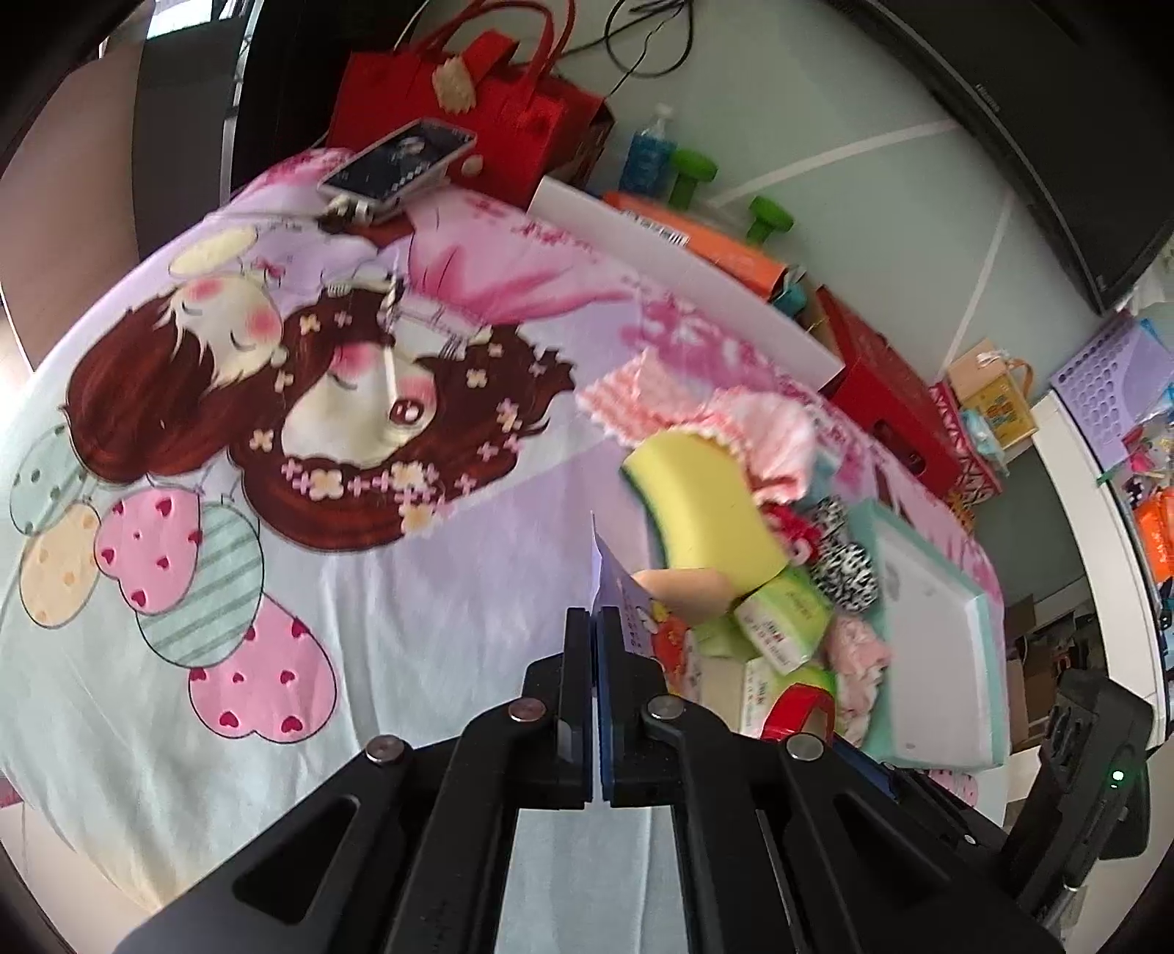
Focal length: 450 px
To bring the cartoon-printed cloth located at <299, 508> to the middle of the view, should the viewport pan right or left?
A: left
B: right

A

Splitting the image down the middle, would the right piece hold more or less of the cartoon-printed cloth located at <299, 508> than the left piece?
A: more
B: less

B

